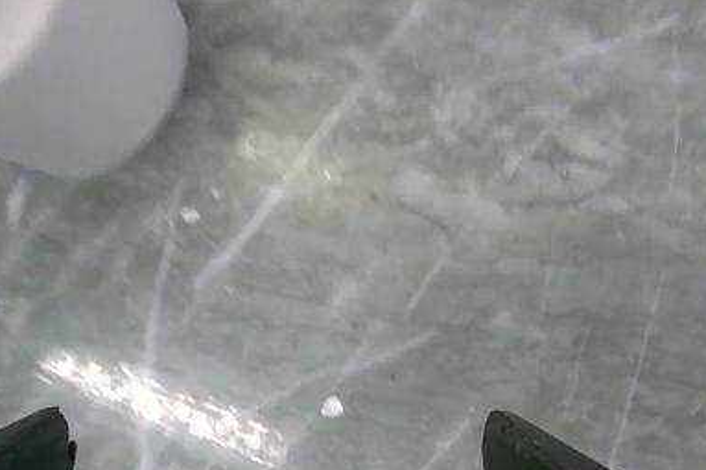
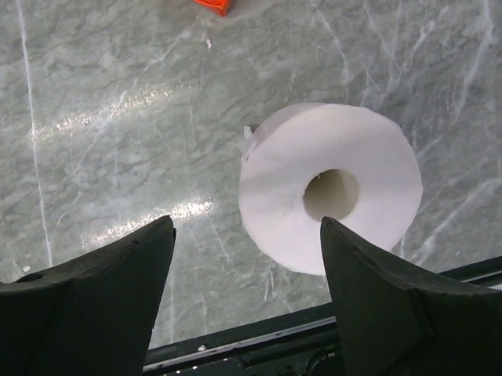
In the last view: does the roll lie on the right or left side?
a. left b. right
b. right
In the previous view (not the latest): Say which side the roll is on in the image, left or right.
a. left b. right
a. left
